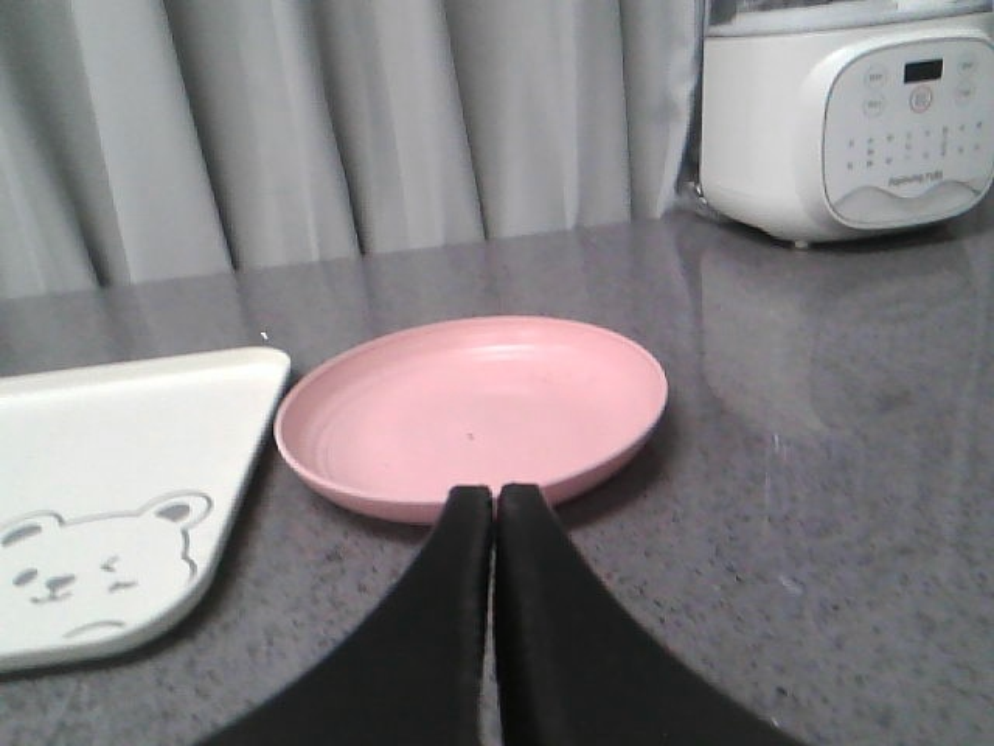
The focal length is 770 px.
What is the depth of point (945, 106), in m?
0.58
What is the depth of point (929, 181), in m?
0.60
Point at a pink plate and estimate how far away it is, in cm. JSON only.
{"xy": [494, 400], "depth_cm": 43.2}
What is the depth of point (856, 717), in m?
0.23
